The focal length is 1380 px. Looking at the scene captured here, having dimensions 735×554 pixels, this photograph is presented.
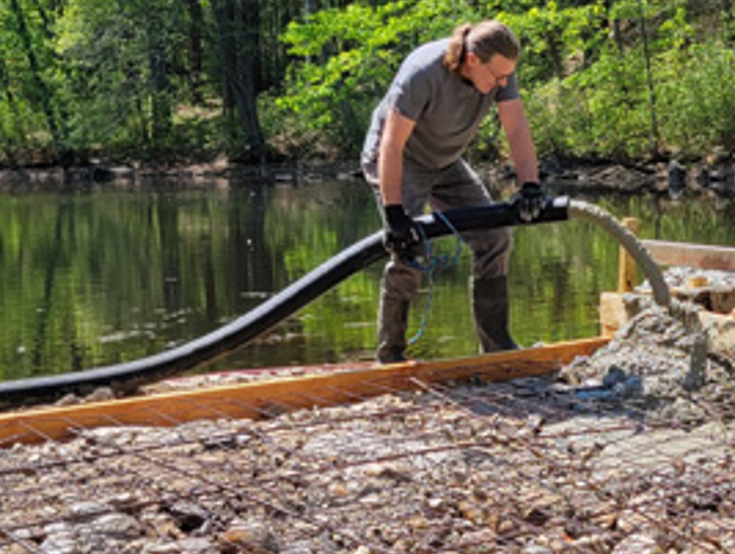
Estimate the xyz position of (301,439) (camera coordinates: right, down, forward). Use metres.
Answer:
(-0.24, 0.60, 5.11)

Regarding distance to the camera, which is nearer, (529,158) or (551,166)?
(529,158)

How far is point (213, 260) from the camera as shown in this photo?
16.8 m

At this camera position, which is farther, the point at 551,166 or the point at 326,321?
the point at 551,166

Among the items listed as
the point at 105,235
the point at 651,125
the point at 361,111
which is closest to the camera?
the point at 105,235

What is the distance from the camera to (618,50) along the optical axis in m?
25.7

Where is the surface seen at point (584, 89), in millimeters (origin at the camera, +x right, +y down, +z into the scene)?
(4023, -3446, 25616)

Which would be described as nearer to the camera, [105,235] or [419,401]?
[419,401]

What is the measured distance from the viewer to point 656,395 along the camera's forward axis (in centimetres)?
558

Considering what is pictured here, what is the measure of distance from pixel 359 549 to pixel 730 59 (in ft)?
67.9

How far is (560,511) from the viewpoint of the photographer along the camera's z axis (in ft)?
13.9

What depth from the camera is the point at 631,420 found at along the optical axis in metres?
5.35

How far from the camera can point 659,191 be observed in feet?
73.4

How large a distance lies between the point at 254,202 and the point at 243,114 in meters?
8.92

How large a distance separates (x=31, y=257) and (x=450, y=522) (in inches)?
570

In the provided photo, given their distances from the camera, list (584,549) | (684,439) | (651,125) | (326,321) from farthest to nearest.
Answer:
(651,125)
(326,321)
(684,439)
(584,549)

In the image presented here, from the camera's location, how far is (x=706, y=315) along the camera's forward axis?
5985 millimetres

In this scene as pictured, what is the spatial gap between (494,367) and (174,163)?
28075 mm

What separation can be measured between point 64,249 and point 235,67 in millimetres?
14874

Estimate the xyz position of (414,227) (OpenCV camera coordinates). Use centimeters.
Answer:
(20, -21, 588)

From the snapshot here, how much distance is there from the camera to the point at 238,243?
18.3 m

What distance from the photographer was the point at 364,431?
17.3ft

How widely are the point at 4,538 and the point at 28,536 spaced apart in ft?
0.22
